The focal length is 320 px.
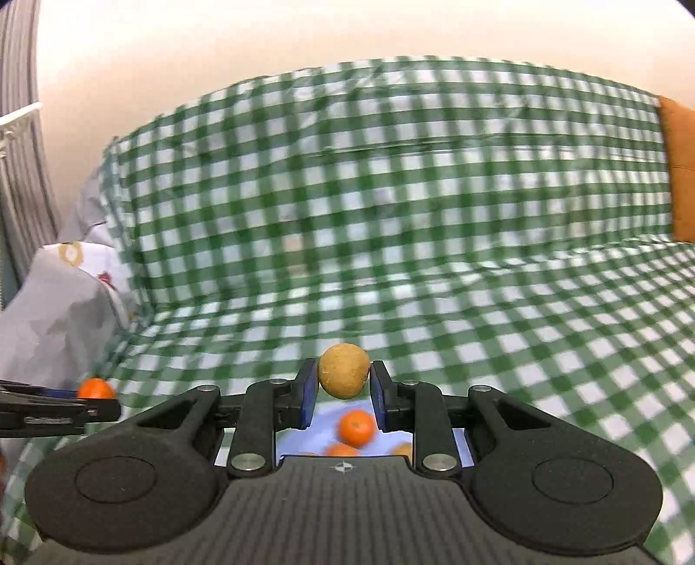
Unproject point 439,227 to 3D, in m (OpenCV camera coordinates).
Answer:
(0.175, -0.119, 0.583)

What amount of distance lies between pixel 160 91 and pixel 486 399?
0.859 m

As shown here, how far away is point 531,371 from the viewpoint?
13.03 inches

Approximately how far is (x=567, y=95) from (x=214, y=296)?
88.1 centimetres

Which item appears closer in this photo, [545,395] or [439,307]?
[545,395]

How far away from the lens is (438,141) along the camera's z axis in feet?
1.777

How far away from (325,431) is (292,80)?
0.601 meters

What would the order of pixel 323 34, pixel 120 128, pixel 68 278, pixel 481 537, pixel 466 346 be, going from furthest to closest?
pixel 120 128 → pixel 323 34 → pixel 68 278 → pixel 466 346 → pixel 481 537

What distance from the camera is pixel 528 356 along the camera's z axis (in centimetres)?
35.2

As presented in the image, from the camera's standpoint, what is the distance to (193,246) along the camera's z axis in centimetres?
60.2

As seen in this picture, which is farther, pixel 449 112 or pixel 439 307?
pixel 449 112

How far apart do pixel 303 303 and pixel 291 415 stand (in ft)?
1.562

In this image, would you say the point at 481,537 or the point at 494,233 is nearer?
the point at 481,537

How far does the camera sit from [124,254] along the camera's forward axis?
0.561 metres

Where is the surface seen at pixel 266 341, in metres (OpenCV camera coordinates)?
(-0.121, 0.077, 0.484)

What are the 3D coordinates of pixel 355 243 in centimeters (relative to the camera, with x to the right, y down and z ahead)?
(1.8, -8.8, 60.0)

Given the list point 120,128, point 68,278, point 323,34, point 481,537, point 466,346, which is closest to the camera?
point 481,537

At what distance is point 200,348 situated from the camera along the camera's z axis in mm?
488

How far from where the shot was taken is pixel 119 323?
0.544 metres

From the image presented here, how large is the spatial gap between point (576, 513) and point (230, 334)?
0.539m

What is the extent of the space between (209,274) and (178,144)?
0.936 feet

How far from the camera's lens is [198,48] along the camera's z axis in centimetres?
54.2

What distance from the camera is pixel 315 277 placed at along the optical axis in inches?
24.46
